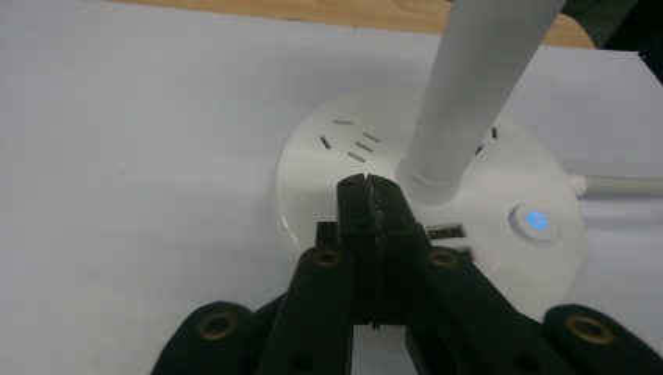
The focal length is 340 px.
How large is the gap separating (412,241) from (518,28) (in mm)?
52

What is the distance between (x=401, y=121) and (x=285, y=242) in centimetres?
7.4

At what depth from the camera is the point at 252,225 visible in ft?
0.492

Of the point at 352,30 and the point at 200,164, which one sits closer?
the point at 200,164

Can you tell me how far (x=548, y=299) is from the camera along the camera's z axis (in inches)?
4.23

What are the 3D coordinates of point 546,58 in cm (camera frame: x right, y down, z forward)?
(15.4, -9.2, 24.1)

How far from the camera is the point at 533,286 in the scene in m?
0.110

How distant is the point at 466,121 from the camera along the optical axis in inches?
3.58

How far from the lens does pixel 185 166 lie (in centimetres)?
16.7

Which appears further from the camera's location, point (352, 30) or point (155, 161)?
point (352, 30)

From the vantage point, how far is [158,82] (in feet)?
0.665

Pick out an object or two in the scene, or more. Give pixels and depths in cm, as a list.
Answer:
- lit blue button (535, 221): 12.1 cm
- white stem (479, 86): 8.5 cm

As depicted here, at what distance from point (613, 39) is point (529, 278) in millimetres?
1403

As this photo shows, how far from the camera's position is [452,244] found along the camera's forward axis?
0.383 ft

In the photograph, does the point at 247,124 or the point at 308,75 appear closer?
the point at 247,124

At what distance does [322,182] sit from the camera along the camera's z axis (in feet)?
0.425

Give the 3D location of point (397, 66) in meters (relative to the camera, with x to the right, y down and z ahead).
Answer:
(0.044, -0.080, 0.224)

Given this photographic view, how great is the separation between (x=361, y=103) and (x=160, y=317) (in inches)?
4.73
